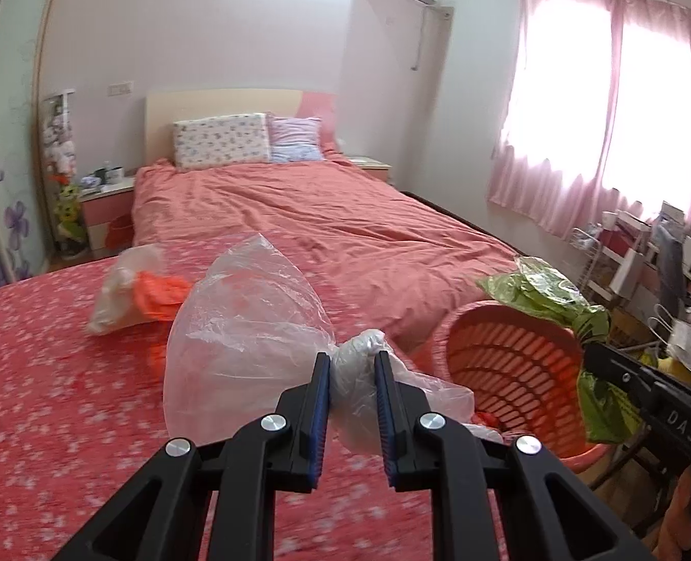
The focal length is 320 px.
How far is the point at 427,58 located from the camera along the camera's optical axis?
2549 mm

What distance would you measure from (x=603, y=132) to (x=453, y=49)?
1.718 metres

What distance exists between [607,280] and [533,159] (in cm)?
112.9

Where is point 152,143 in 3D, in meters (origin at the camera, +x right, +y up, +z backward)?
(-1.321, 0.935, -1.707)

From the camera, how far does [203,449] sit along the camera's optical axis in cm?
7.0

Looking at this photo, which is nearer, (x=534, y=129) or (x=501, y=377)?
(x=501, y=377)

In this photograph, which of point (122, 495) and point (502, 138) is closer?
point (122, 495)

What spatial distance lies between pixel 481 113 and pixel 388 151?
3.306ft

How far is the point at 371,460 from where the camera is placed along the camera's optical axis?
0.679ft

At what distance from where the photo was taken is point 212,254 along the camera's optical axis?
17.05 inches

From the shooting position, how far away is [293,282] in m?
0.159

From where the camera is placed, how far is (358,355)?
12.3cm

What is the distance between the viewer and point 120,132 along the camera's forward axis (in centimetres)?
160.5

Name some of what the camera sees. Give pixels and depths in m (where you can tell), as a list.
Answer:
- floral-covered bench (49, 411)
- pale translucent bag (120, 288): 0.246 m
- clear plastic bag (248, 329)

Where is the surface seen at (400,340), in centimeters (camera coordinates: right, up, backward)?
(13.5, -14.6, -75.8)

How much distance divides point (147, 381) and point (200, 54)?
235.5 cm

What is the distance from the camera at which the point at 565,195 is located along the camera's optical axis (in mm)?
1858
